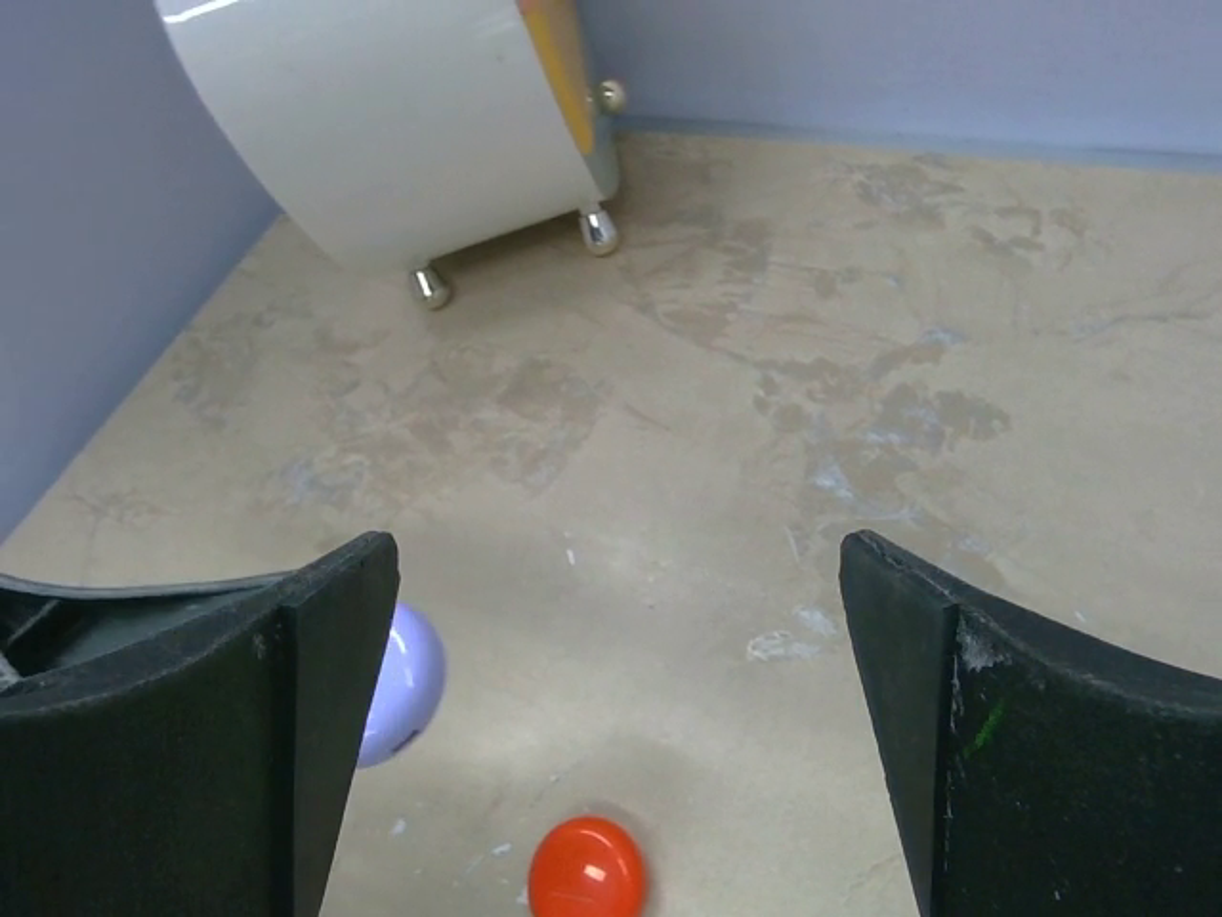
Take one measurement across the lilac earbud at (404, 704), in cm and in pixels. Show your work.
True size ≈ 4.0 cm
Opposite edges: (391, 757), (426, 620)
Size in the image = √((426 - 391)² + (757 - 620)²) = 141 px
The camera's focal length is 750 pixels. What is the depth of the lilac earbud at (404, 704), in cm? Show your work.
Depth = focal length × true size / size in the image = 750 × 4.0 / 141 = 21.3 cm
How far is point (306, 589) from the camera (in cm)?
10.9
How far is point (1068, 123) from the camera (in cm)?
43.8
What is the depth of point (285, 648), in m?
0.100
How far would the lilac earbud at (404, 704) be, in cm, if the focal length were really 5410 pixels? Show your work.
Depth = focal length × true size / size in the image = 5410 × 4.0 / 141 = 153.5 cm
